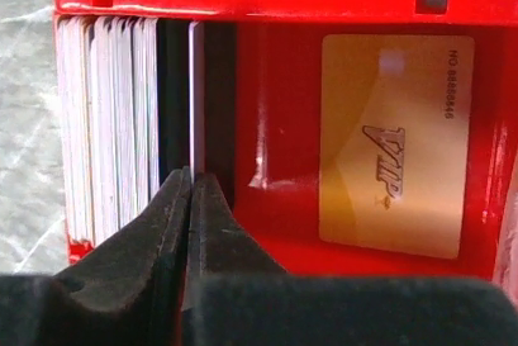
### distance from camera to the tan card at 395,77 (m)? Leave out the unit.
0.190

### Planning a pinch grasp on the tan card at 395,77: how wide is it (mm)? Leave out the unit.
50

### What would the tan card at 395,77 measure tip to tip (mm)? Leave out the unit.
78

